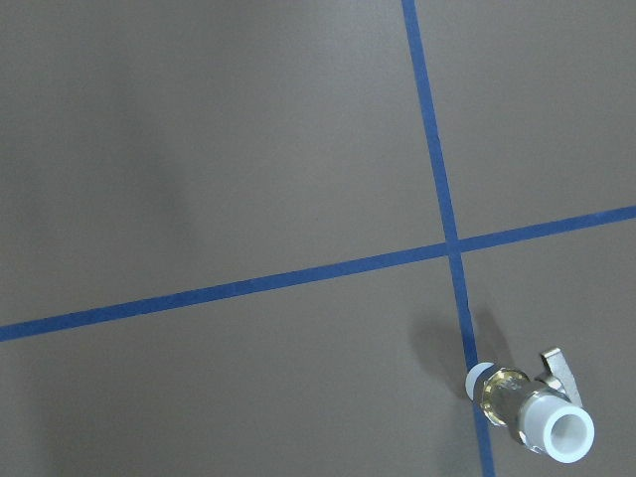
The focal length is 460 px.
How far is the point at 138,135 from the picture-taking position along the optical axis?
1.046 ft

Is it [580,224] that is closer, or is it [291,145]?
[291,145]

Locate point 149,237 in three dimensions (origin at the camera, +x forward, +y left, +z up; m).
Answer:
(0.321, 0.117, 0.002)

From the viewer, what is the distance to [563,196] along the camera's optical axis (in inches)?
14.32

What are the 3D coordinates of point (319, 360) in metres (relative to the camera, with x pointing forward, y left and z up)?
(0.340, -0.001, -0.088)

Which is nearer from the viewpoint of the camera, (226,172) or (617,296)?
(226,172)

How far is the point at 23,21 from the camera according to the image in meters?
0.307

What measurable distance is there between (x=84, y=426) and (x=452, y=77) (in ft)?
1.201

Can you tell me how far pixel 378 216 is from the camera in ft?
1.127

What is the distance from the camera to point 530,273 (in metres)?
0.361

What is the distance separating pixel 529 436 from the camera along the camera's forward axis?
0.275 m

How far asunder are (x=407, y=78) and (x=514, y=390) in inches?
9.13

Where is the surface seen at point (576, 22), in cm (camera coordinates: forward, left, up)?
(36.2, -20.4, 17.2)

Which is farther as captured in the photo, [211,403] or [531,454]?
[531,454]

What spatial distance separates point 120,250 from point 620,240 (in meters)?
0.384

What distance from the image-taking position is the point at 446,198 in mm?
351

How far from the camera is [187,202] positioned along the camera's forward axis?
1.064 ft

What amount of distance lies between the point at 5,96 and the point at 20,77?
17 millimetres

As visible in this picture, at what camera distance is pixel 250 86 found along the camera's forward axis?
12.94 inches

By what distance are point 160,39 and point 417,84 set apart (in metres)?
0.187

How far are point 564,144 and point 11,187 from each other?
40.6cm
